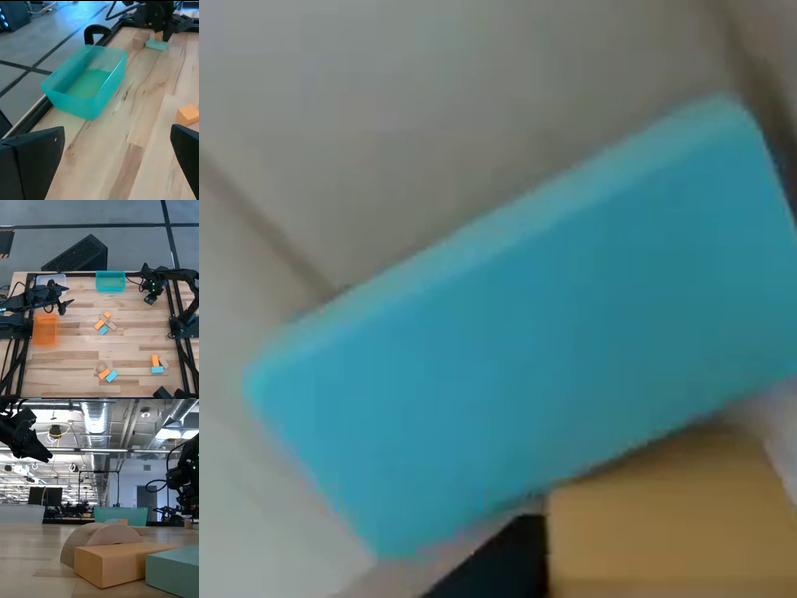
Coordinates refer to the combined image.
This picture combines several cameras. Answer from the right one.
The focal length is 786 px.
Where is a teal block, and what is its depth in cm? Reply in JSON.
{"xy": [520, 338], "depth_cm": 7.6}
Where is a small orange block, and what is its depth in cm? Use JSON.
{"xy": [673, 577], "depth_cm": 8.0}
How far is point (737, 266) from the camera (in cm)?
7.5
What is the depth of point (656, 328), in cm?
7.7
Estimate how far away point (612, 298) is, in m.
0.075
